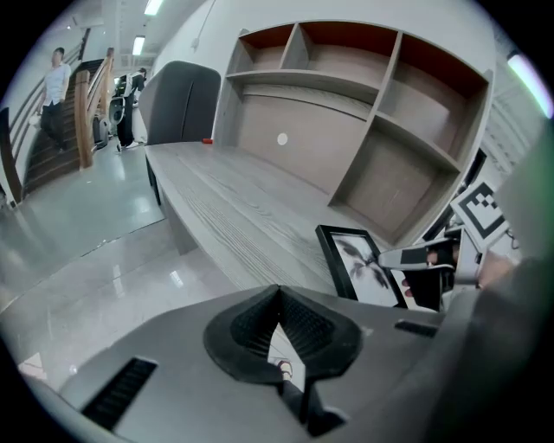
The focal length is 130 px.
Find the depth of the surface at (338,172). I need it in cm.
About 41.9 centimetres.
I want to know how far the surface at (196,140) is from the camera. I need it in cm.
About 60.7 centimetres.
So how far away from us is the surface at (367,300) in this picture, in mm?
About 127 millimetres.
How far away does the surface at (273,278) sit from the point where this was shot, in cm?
About 14.9 centimetres.
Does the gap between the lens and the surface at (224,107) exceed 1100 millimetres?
No.
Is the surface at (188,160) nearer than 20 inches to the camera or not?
Yes.
